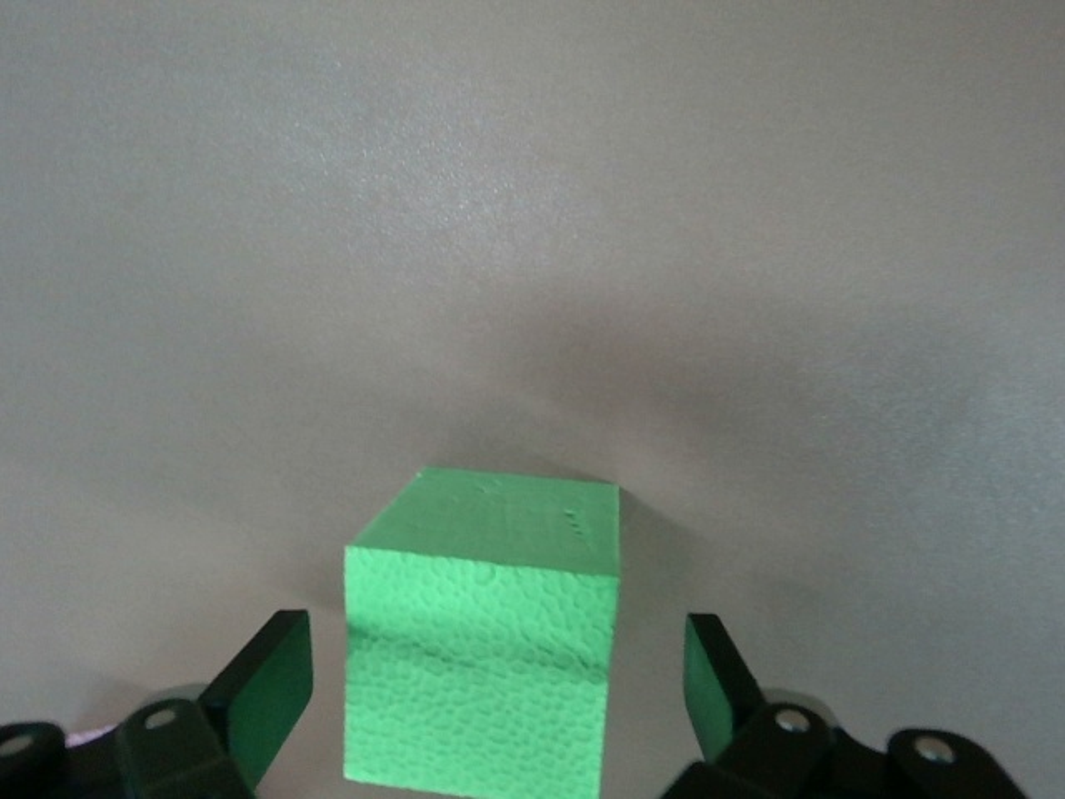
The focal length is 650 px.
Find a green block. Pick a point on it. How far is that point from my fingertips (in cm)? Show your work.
Where the fingertips would meet: pixel (497, 650), depth ≈ 16.4 cm
Green block: pixel (483, 578), depth ≈ 13.8 cm
Forward = object depth - fingertip depth = 13.8 - 16.4 = -2.6 cm
Right of the fingertips ≈ -0.1 cm
Down from the fingertips ≈ -2.5 cm
Distance = √(forward² + right² + down²) = √((-2.6)² + (-0.1)² + (-2.5)²) = 3.6 cm
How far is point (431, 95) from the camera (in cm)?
17.7
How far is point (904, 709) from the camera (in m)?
0.196
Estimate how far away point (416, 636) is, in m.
0.142
